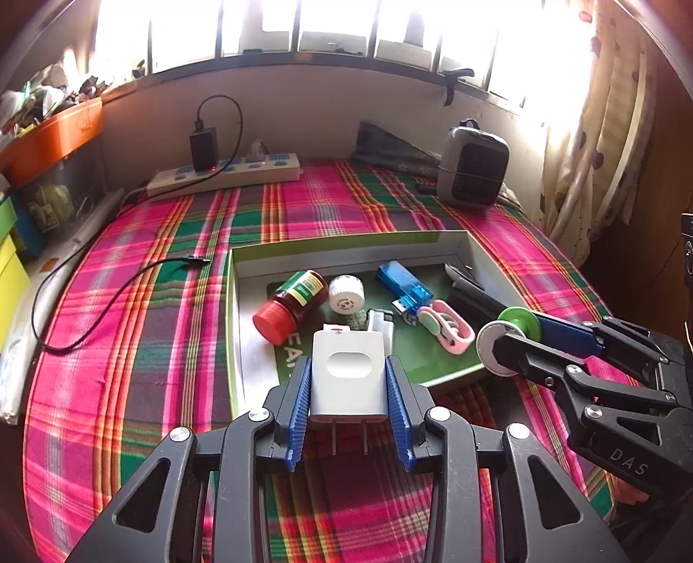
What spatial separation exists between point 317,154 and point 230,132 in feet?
0.574

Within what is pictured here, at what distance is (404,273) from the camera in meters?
0.232

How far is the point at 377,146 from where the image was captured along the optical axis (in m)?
0.454

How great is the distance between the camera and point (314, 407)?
103 mm

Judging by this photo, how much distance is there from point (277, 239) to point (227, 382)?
0.539 feet

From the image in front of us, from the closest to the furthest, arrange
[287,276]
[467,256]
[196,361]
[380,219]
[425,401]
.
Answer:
[425,401] → [196,361] → [287,276] → [467,256] → [380,219]

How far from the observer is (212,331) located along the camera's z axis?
19.1 centimetres

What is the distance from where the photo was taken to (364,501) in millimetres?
122

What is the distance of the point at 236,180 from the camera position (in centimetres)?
35.7

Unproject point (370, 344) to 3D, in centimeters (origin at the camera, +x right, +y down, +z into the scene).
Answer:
(1.1, 2.2, 11.6)

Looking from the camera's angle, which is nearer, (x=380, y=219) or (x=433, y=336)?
(x=433, y=336)

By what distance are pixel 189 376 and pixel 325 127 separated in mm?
463

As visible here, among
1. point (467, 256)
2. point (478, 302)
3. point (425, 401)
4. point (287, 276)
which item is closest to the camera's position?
point (425, 401)

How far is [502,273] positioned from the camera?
0.738 ft

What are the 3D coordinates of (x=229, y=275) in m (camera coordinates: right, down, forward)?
(-0.087, -0.014, 0.186)

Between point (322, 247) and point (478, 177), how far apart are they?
0.290 m

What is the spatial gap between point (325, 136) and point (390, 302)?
38.1 cm

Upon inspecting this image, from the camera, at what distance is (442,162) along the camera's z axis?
14.01 inches

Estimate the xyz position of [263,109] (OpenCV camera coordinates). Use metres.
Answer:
(-0.146, -0.329, 0.375)

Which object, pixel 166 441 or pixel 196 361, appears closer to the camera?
pixel 166 441

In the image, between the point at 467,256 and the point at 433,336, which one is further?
the point at 467,256

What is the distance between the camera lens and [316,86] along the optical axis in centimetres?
36.7

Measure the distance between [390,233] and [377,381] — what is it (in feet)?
0.538
